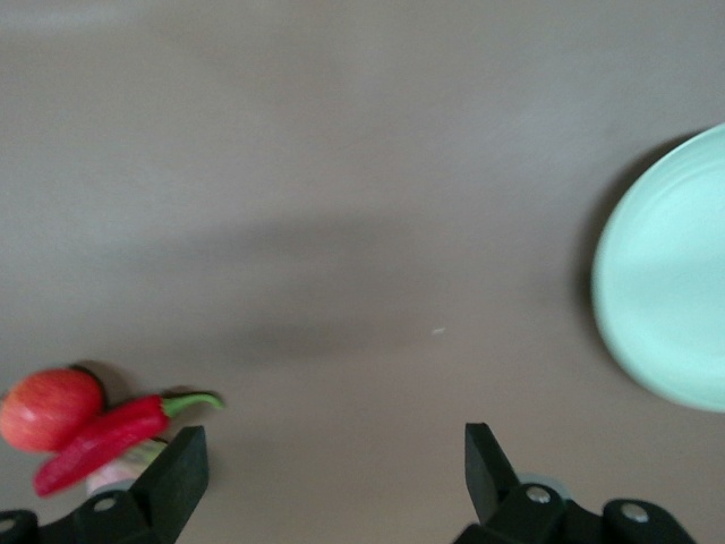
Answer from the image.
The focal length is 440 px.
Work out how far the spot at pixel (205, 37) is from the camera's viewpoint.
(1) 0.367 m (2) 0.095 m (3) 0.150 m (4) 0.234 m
(1) 0.367 m
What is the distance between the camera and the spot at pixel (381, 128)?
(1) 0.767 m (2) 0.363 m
(2) 0.363 m
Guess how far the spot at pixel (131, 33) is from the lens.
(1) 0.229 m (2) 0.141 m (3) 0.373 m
(3) 0.373 m
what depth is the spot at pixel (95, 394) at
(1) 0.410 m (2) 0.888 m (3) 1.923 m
(1) 0.410 m
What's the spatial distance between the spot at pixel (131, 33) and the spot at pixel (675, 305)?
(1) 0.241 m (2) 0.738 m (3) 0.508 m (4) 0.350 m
(3) 0.508 m
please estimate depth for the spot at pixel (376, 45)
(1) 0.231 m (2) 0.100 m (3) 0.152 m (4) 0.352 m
(4) 0.352 m
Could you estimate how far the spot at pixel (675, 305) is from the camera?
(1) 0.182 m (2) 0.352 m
(2) 0.352 m
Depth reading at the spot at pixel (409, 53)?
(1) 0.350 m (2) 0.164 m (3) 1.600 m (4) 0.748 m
(1) 0.350 m
